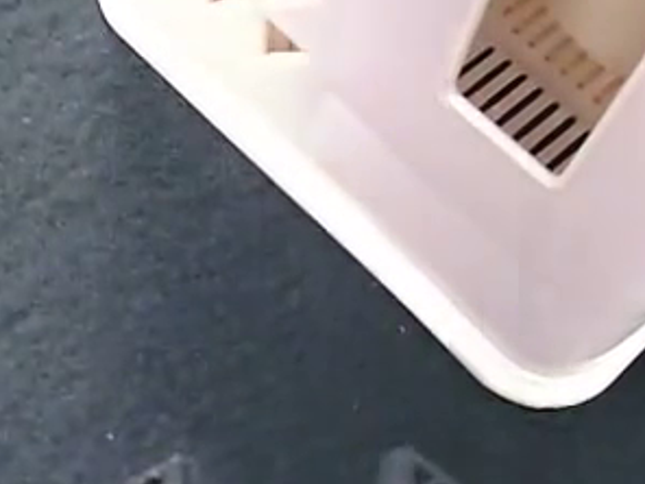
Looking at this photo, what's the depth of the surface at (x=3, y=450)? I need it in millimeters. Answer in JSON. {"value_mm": 170}
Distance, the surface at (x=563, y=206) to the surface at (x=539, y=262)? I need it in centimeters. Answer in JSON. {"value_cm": 1.5}
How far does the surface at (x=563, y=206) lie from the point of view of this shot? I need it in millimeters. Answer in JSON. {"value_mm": 154}
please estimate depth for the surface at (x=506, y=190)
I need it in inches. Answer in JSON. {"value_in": 6.4}
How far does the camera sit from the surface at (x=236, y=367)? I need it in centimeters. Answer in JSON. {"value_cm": 18.1}
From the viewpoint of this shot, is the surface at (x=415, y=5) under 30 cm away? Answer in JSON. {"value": true}
